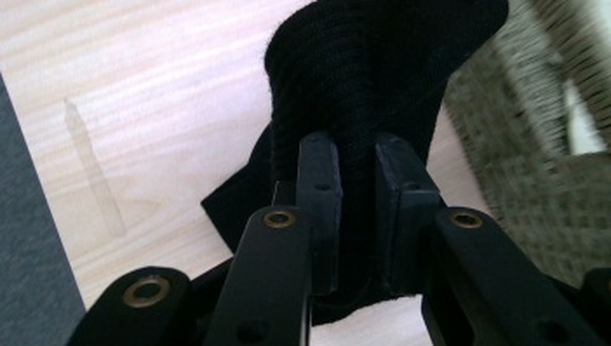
Input: what depth is pixel (308, 51) at
Output: 96 millimetres.
Input: what depth is pixel (437, 284) at
Output: 75 millimetres.
Input: what depth is pixel (248, 66) at
Output: 233 millimetres.
Input: what depth is pixel (460, 160) at
Output: 226 millimetres.
Input: what depth is pixel (9, 155) at
Output: 889 millimetres.
